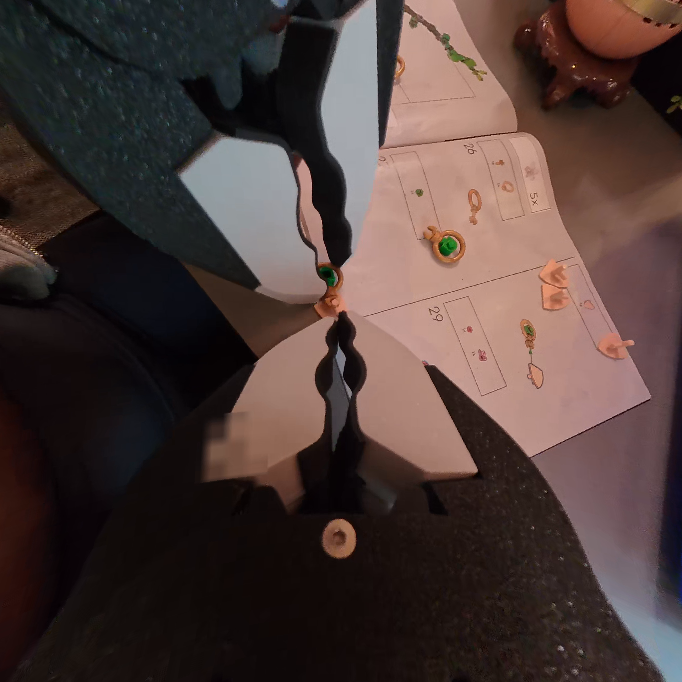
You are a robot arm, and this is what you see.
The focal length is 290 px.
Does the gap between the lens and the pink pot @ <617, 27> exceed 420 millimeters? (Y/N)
N
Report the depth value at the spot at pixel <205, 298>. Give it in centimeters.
27.4 centimeters
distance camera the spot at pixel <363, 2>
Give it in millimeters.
69 millimeters
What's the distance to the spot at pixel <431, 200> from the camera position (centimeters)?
17.7 centimeters
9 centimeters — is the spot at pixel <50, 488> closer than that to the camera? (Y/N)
N
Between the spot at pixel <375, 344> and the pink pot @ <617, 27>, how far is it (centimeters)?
25.4 centimeters
